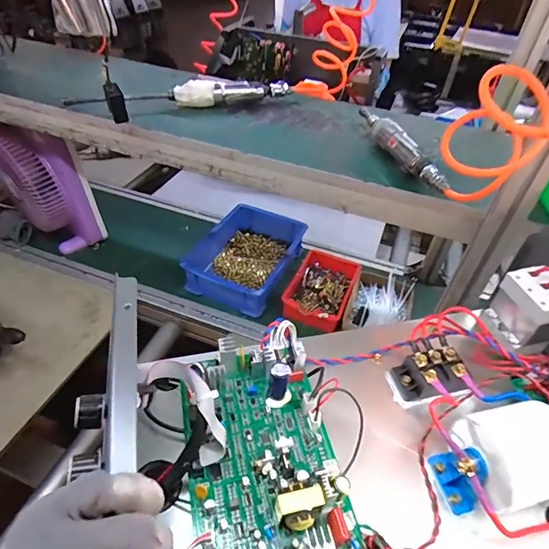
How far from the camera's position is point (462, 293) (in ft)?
1.982

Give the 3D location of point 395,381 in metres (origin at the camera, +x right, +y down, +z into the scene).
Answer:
(0.129, 0.114, 0.427)

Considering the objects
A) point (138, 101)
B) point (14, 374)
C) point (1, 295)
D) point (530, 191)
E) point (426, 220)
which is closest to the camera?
point (530, 191)

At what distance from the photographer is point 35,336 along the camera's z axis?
0.842 metres

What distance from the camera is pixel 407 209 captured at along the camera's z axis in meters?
0.590

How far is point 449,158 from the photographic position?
0.489 meters

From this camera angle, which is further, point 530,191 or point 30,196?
point 30,196

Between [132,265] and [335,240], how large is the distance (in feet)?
1.952

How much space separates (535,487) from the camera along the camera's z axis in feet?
1.052

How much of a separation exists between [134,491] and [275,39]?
1199 mm

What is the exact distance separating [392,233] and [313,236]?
0.773 ft

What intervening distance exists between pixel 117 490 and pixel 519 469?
313 mm

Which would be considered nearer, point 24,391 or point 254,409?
point 254,409

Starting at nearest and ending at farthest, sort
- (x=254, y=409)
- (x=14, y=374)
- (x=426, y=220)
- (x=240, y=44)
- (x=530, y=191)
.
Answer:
1. (x=254, y=409)
2. (x=530, y=191)
3. (x=426, y=220)
4. (x=14, y=374)
5. (x=240, y=44)

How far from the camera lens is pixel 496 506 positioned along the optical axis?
0.314 m

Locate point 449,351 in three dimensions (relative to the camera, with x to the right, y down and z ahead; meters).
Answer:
(0.184, 0.081, 0.424)

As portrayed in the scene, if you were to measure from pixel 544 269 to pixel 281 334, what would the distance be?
0.267 m

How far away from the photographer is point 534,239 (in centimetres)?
43.3

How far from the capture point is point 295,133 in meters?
0.710

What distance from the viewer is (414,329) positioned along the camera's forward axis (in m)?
0.451

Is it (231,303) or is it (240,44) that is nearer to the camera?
(231,303)

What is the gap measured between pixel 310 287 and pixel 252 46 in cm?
73.1

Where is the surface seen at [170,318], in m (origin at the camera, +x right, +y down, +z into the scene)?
(-0.236, 0.099, 0.909)
